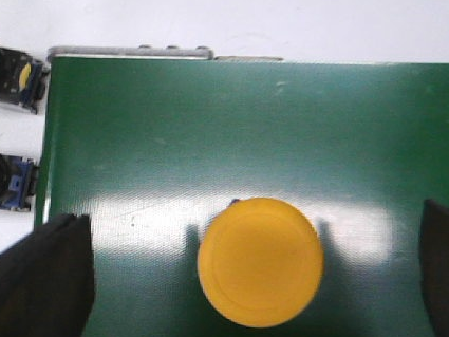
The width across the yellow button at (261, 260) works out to 3.7 cm.
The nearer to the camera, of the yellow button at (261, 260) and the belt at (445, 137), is the yellow button.
